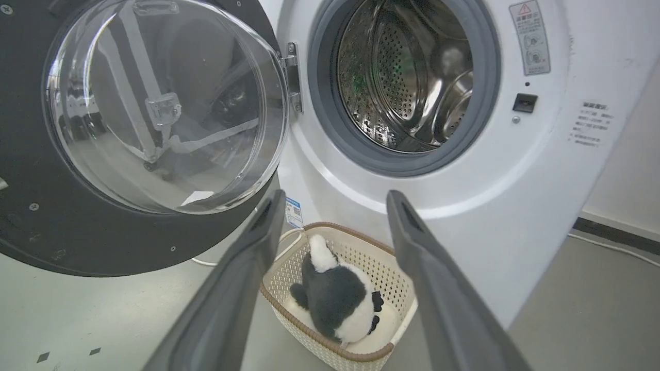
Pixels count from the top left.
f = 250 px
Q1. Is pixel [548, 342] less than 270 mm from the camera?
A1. nope

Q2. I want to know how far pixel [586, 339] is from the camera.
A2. 499 mm

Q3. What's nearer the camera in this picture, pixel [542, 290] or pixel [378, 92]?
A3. pixel [542, 290]

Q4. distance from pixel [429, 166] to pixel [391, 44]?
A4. 470 mm

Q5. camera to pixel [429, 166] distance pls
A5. 429 mm

